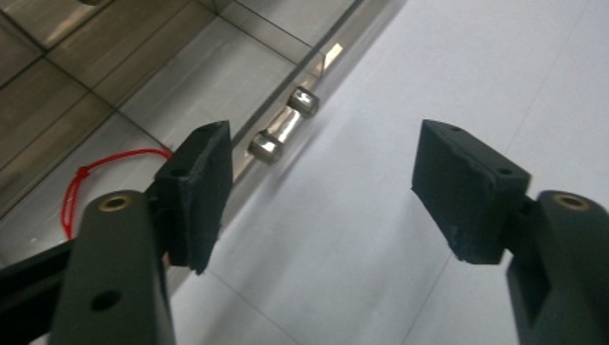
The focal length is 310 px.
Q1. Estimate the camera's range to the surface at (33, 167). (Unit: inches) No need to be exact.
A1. 5

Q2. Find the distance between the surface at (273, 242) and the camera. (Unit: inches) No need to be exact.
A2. 5

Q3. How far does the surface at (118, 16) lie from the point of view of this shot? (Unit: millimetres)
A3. 122

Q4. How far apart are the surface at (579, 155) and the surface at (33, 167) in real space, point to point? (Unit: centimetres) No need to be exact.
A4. 24

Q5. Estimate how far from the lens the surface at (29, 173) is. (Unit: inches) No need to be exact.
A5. 5

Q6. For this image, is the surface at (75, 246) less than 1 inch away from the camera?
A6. no

